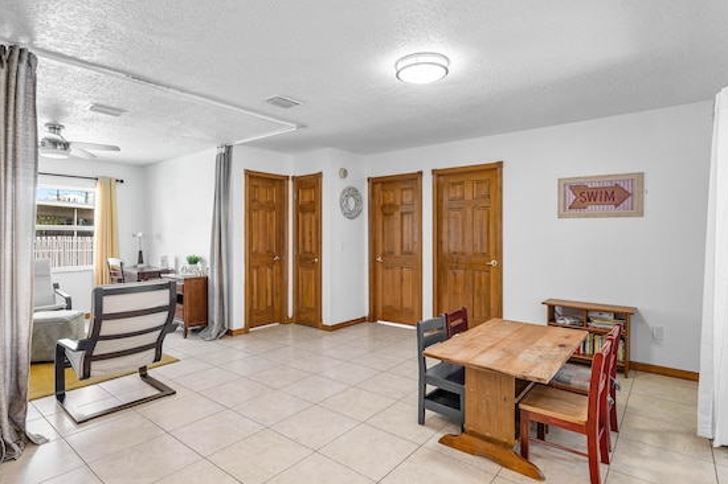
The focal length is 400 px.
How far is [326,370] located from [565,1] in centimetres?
341

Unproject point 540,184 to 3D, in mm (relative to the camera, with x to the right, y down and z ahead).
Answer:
(1985, -650, 4584)

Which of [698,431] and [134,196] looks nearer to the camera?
[698,431]

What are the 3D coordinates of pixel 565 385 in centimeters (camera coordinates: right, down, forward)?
(126, 90, 256)

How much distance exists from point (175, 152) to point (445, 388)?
16.7 ft

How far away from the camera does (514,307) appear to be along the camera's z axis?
476cm

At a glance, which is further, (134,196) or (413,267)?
(134,196)

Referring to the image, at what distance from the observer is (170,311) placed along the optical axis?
3265mm

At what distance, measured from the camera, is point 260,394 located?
334 cm

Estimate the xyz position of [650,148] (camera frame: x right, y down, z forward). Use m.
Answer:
(2.75, -0.90, 3.94)

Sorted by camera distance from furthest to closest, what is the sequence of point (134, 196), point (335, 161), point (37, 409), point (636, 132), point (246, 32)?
point (134, 196) → point (335, 161) → point (636, 132) → point (37, 409) → point (246, 32)

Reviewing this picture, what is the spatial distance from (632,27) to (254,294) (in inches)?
193

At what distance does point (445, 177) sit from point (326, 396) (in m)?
3.24

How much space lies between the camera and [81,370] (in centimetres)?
286

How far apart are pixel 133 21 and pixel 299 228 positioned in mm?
3937

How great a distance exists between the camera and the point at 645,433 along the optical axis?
2.77m

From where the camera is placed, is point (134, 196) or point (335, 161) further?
point (134, 196)

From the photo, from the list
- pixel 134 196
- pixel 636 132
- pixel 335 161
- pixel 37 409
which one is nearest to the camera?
pixel 37 409

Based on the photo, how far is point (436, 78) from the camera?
2.76 meters

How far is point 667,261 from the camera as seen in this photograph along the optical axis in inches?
153

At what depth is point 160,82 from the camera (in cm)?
312

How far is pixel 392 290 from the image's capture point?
19.4ft

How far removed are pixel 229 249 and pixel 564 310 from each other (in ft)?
13.2
